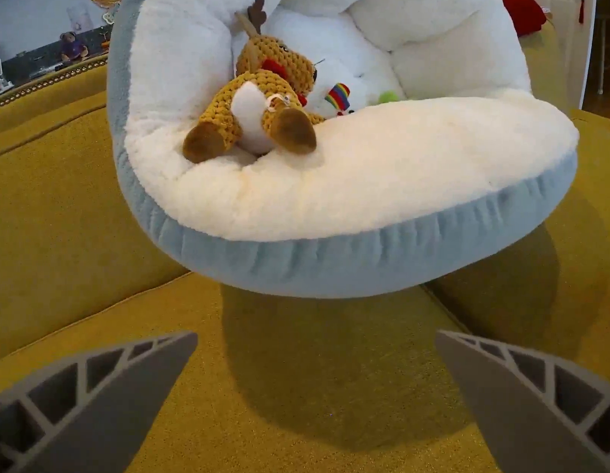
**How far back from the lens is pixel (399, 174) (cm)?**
23.3 cm.

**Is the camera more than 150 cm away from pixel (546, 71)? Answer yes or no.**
no

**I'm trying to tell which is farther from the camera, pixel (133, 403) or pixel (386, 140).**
I'd go with pixel (386, 140).

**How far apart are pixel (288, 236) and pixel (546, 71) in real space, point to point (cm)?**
I'd say 77.7 cm.

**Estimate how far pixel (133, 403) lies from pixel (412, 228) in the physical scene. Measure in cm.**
Best guess: 18.8 cm.

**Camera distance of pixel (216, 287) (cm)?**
44.2 cm.

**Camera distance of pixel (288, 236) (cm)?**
Pixel (288, 236) sits about 21.6 cm away.

